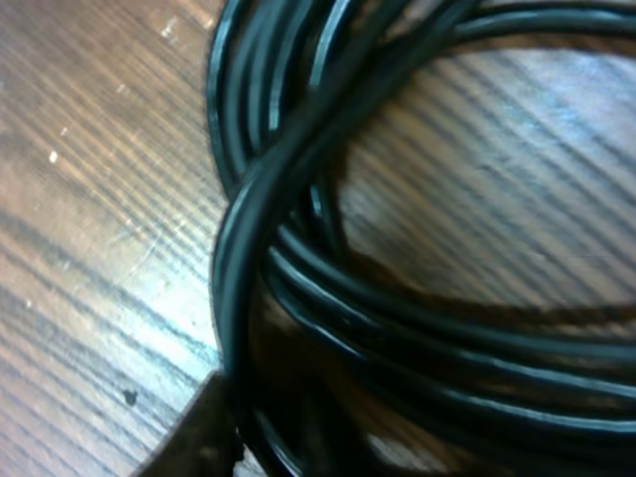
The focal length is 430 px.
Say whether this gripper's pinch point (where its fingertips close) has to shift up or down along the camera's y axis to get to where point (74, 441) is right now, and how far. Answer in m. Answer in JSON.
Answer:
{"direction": "down", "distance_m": 0.024}

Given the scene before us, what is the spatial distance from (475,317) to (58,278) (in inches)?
3.91

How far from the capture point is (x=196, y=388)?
104 mm

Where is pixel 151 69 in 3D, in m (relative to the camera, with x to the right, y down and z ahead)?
(-0.036, -0.036, 0.089)

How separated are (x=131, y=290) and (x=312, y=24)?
0.072m

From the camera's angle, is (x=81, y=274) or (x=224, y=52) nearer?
(x=224, y=52)

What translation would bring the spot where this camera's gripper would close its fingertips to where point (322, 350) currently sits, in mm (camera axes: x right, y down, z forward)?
(10, -10, 0)

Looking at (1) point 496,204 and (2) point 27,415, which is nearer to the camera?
(1) point 496,204

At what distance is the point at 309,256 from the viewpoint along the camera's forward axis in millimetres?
85

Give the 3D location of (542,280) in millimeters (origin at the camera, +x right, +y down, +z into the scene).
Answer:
(42, 8, 84)

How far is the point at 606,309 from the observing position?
8.3 cm

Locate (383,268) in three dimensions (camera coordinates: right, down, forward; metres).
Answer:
(0.013, 0.006, 0.089)

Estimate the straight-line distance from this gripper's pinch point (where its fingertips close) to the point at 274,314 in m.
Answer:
0.018

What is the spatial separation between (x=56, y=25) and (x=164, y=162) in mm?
40

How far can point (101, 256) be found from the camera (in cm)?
10.1

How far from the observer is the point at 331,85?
77mm

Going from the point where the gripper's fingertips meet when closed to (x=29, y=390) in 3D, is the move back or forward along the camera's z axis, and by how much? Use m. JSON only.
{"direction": "forward", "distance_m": 0.021}

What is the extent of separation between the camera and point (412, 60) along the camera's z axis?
7.7cm

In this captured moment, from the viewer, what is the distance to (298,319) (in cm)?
9.0

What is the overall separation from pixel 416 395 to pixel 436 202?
0.129 feet

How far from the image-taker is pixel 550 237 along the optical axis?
0.269 feet

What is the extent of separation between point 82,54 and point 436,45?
0.246 ft

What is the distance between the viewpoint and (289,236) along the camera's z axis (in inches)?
3.32
